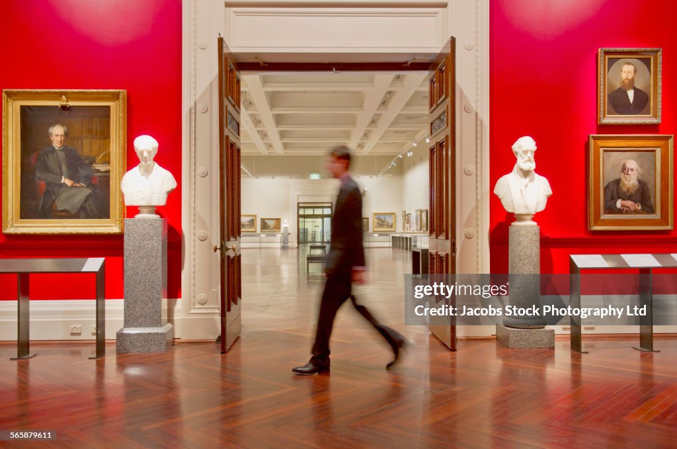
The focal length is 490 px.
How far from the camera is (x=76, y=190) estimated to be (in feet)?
17.2

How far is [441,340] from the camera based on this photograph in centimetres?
507

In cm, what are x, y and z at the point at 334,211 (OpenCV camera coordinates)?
(-3, -10, 373)

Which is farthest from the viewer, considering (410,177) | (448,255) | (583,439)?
(410,177)

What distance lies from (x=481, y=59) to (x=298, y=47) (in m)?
2.00

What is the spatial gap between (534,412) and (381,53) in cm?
386

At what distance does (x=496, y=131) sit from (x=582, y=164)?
41.4 inches

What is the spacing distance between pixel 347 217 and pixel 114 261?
2968 mm

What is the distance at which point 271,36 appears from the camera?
17.4ft

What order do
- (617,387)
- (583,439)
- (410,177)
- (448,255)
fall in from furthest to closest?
(410,177)
(448,255)
(617,387)
(583,439)

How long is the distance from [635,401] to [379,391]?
173 cm

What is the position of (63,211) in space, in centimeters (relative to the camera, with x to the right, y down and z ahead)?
(-293, -14, 523)

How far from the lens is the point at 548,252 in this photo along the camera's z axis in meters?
5.48

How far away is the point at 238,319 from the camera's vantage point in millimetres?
5379

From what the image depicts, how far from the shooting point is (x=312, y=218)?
83.1 ft

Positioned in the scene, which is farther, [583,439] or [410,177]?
[410,177]

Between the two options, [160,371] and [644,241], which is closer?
[160,371]

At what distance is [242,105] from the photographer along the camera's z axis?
1391 cm

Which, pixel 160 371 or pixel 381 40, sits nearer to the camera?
pixel 160 371

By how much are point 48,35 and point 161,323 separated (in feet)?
10.8

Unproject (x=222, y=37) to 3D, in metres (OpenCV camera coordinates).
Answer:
(-1.19, -1.92, 5.04)

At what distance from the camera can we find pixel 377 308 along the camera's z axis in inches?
283

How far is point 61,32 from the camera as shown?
5258mm
